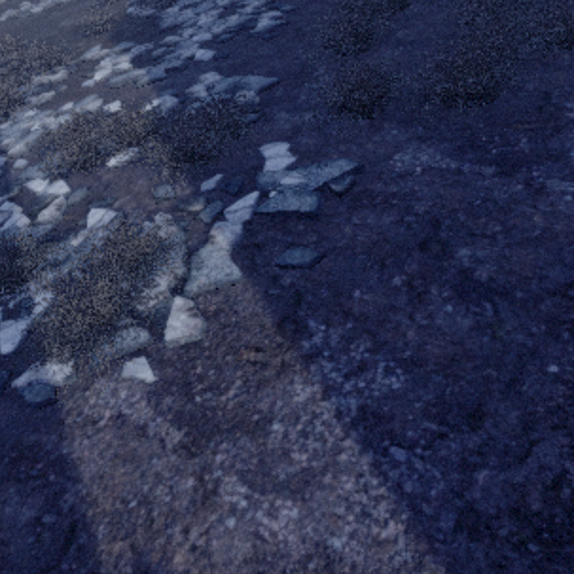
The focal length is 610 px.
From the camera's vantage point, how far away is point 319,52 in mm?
7666

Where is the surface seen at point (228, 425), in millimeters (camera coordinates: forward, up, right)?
(3866, -837, -378)

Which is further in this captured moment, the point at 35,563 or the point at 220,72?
the point at 220,72

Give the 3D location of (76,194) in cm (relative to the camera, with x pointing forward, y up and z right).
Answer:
(673, 109, -242)

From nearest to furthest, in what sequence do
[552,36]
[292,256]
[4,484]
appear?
[4,484], [292,256], [552,36]

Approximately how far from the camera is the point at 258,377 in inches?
161

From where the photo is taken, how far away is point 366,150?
19.4 ft

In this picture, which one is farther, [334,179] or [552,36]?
[552,36]

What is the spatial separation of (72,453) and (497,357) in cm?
274

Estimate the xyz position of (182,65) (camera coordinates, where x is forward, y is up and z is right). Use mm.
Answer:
(9136, 3516, -1652)

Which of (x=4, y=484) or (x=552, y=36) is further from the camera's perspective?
(x=552, y=36)

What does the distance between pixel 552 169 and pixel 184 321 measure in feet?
10.4

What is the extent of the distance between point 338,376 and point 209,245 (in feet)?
6.13

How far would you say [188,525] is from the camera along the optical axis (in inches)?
135

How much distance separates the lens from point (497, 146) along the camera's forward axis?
17.7 ft

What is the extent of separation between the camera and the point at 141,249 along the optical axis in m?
5.05

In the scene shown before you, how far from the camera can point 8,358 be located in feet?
16.1

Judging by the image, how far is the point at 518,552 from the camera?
295 cm

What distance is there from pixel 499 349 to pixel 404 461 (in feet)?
3.06

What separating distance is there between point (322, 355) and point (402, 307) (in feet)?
2.12

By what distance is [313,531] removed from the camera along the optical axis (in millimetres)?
3245

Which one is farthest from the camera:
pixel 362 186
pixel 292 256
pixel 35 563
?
pixel 362 186

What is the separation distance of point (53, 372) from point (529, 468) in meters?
2.98
